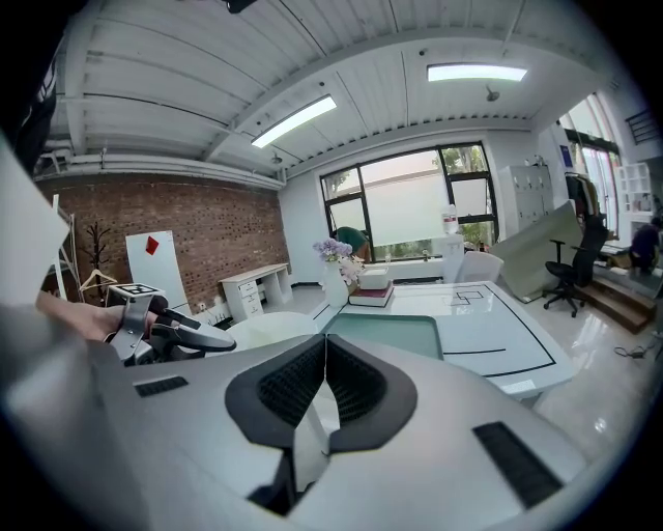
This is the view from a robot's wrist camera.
Operator: Order pixel [286, 225] and pixel [412, 303] by distance to the camera: which is closest?
Robot: pixel [412, 303]
Operator: Which of these two is further from the camera: pixel [279, 199], pixel [358, 129]?
Robot: pixel [279, 199]
Operator: At what distance from the camera does pixel [399, 240] appear (centimetres)?
Robot: 312 centimetres
